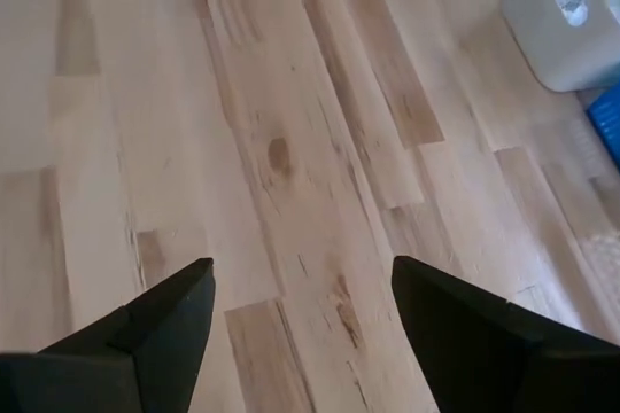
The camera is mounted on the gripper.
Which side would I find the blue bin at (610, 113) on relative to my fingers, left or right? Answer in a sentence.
Relative to the end effector, the blue bin at (610, 113) falls on the right.

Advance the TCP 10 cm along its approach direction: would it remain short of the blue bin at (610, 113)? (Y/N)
Y

